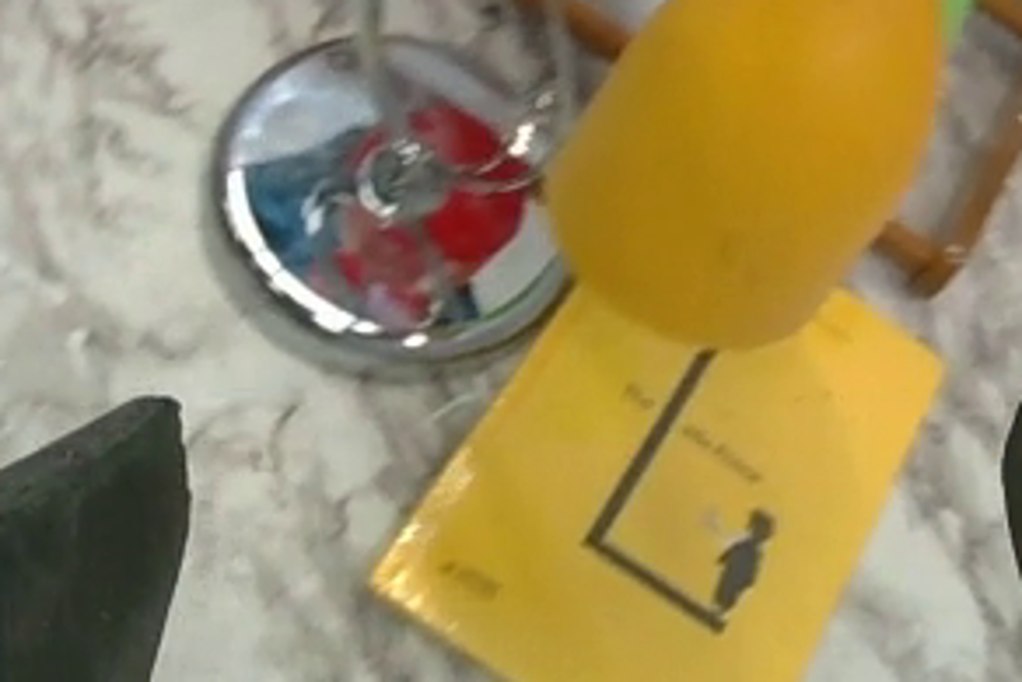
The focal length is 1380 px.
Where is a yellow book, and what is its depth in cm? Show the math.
Pixel: (635, 543)
Edges: (511, 378), (837, 595)
Size in pixels = sqrt((837 - 511)**2 + (595 - 378)**2) = 392 px
Real size ~ 14.7 cm
Distance from the camera = focal length * real size / size in pixels = 1380 * 14.7 / 392 = 51.8 cm
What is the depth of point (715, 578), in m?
0.506
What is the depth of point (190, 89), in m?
0.543
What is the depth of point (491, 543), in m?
0.485
